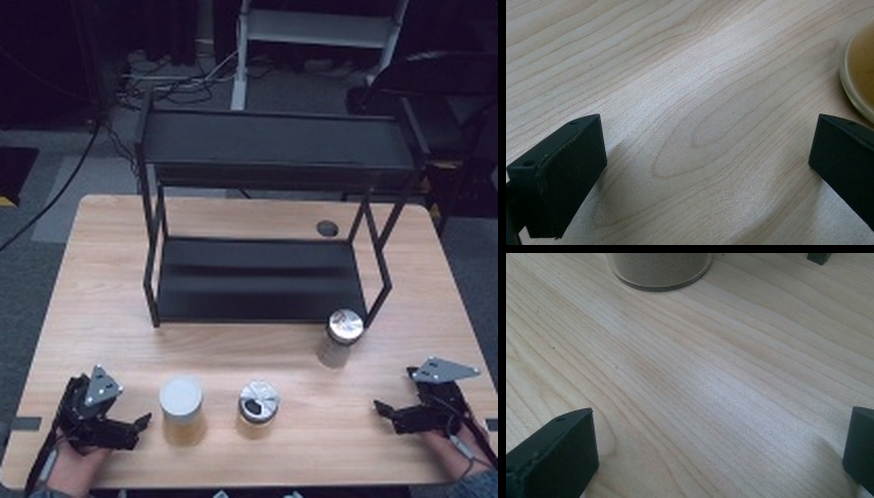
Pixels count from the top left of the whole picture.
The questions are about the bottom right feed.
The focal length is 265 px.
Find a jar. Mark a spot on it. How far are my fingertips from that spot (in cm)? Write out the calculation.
Where the fingertips would meet: at (714, 414), depth: about 11.2 cm
Jar: at (660, 268), depth: about 9.3 cm
Ahead = object depth - fingertip depth = 9.3 - 11.2 = -1.9 cm
Right of the fingertips: about -2.0 cm
Down from the fingertips: about -5.3 cm
Straight-line distance = sqrt(ahead^2 + right^2 + down^2) = sqrt((-1.9)^2 + (-2.0)^2 + (-5.3)^2) = 6.0 cm
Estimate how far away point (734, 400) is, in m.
0.080
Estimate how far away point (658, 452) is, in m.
0.073
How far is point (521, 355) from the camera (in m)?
0.088
